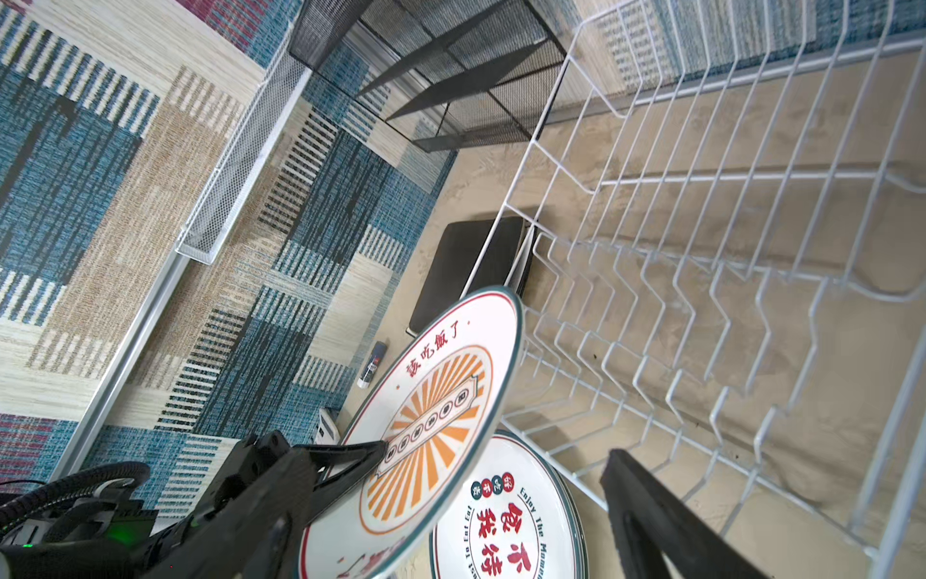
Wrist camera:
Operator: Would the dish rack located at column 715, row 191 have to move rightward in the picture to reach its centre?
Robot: no
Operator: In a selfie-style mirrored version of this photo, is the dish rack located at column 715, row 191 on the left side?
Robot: yes
